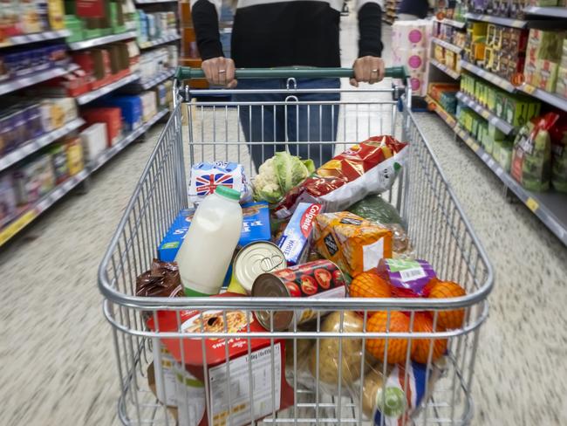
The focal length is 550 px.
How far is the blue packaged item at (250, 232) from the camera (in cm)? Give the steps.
Endpoints: (157, 246), (270, 222)
Real span ≈ 28.4 cm
Apparent span = √((270 − 157)² + (246 − 222)²) = 116 px
Distance = focal length × real span ÷ apparent span = 550 × 28.4 ÷ 116 = 134.7 cm
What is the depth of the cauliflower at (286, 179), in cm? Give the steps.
Endpoints: (254, 197), (299, 157)
Real span ≈ 17.7 cm
Apparent span = √((299 − 254)² + (197 − 157)²) = 60 px
Distance = focal length × real span ÷ apparent span = 550 × 17.7 ÷ 60 = 162.2 cm
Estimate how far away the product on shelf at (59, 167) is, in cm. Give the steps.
Endpoints: (56, 144), (64, 181)
Real span ≈ 22.6 cm
Apparent span = √((64 − 56)² + (181 − 144)²) = 38 px
Distance = focal length × real span ÷ apparent span = 550 × 22.6 ÷ 38 = 327.1 cm
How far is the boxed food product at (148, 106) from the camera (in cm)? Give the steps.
Endpoints: (147, 91), (150, 119)
Real span ≈ 26.7 cm
Apparent span = √((150 − 147)² + (119 − 91)²) = 28 px
Distance = focal length × real span ÷ apparent span = 550 × 26.7 ÷ 28 = 524.5 cm
